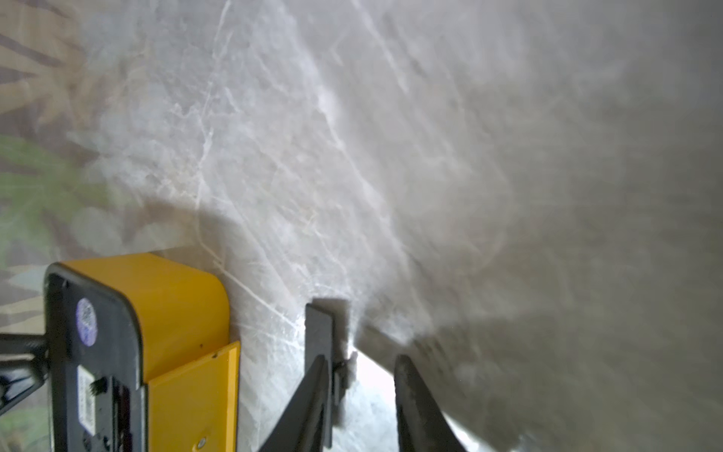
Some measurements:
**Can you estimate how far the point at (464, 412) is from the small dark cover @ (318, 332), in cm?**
6.2 centimetres

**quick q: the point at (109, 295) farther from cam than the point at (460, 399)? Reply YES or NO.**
YES

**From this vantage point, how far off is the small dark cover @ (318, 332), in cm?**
11.1 centimetres.

